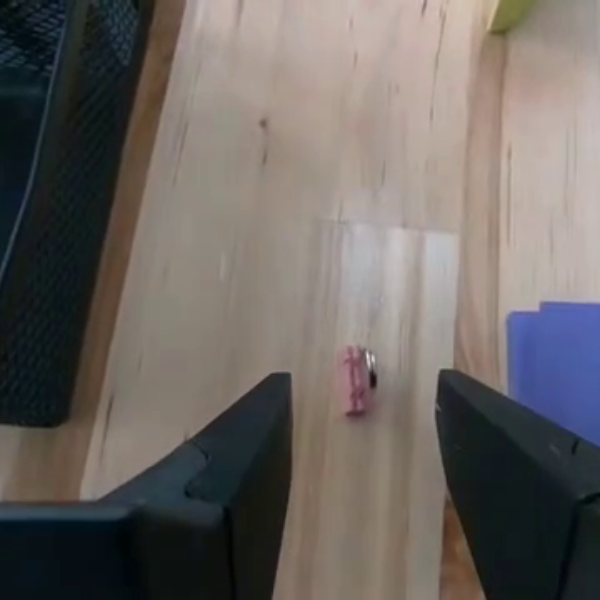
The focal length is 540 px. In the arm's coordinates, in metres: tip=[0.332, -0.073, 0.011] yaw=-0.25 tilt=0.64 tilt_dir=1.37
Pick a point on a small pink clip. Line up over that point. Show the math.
Small pink clip: pixel (355, 382)
Spot straight below the gripper: (369, 410)
Gap right in the image ≈ -0.003 m
Gap up in the image ≈ 0.007 m
Image right, in the arm's axes = (cos(yaw), sin(yaw)) = (cos(-0.25), sin(-0.25)) = (0.969, -0.247)
Image up, in the arm's axes = (-sin(yaw), cos(yaw)) = (0.247, 0.969)
Move = gap right * image right + gap up * image up = -0.003 * (0.969, -0.247) + 0.007 * (0.247, 0.969) = (-0.001, 0.008) m
Goal = tip + move = (0.332, -0.073) + (-0.001, 0.008) = (0.331, -0.065) m
Distance to move = sqrt((-0.001)^2 + 0.008^2) = 0.008 m
Lined up before moving (within 0.02 m)? 0.008 < 0.02, so yes
